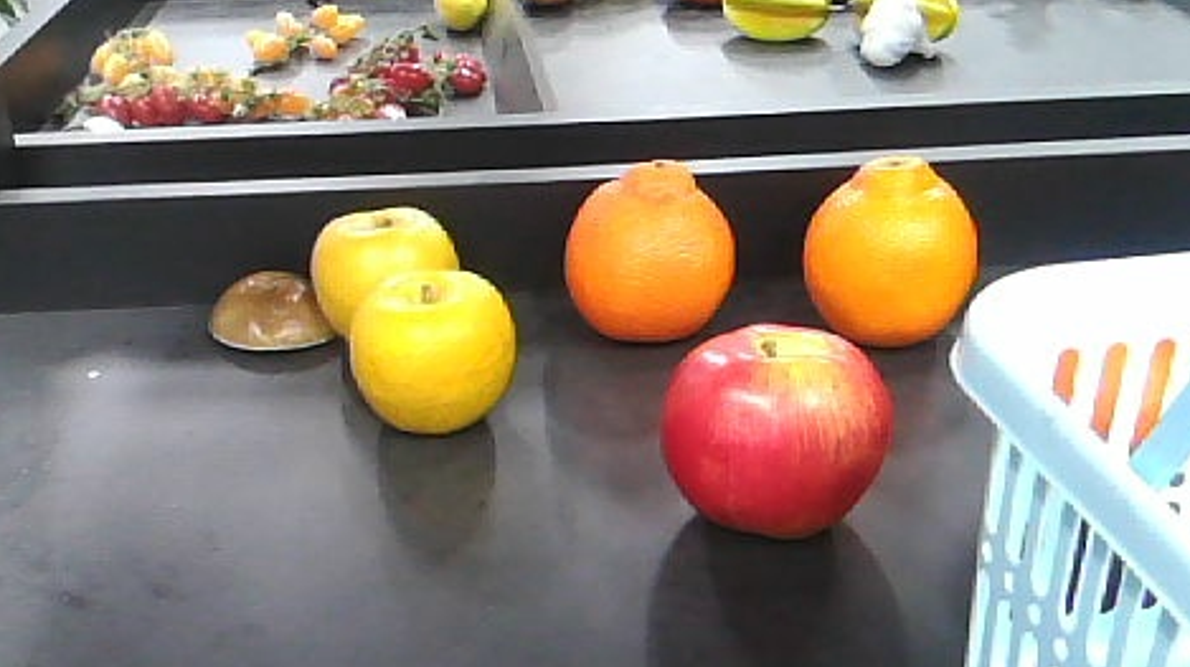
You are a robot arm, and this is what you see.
Q: How about the maroon apple at (775, 419), does it exceed 0.046 m across?
A: Yes.
Q: Between the maroon apple at (775, 419) and the orange at (889, 259), which is nearer the lens?
A: The maroon apple.
Q: How much distance separates the camera from the basket? A rough figure will do.
A: 0.28 m.
